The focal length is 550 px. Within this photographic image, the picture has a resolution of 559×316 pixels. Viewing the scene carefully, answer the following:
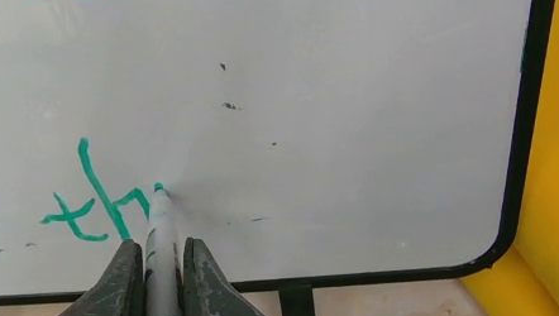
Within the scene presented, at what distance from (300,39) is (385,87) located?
0.031 m

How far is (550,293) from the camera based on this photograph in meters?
0.216

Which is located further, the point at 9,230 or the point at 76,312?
the point at 9,230

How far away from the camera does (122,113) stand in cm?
17.7

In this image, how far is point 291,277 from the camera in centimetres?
21.7

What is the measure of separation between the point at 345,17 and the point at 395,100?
32mm

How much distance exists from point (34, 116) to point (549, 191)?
0.589ft

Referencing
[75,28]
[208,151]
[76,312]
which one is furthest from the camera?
[208,151]

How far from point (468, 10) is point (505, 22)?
0.037ft

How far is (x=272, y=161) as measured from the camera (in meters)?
0.189

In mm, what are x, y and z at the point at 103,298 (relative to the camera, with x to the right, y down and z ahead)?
(-32, 25, 93)

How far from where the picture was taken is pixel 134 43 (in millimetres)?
165

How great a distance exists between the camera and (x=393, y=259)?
0.214m

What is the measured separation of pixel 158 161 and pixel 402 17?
0.090 metres

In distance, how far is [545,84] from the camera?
22.0 cm

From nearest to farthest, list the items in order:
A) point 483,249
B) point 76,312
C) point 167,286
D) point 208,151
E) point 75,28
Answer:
point 76,312 < point 167,286 < point 75,28 < point 208,151 < point 483,249

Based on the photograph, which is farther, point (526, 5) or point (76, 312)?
point (526, 5)

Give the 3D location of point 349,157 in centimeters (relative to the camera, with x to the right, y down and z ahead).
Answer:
(2.2, 0.0, 19.0)

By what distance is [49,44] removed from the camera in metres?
0.164

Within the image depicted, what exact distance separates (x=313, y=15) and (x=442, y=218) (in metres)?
0.088

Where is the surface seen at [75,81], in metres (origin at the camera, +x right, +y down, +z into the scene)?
(-0.067, -0.025, 0.171)

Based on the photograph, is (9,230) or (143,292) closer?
(143,292)

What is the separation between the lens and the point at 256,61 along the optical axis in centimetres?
17.0
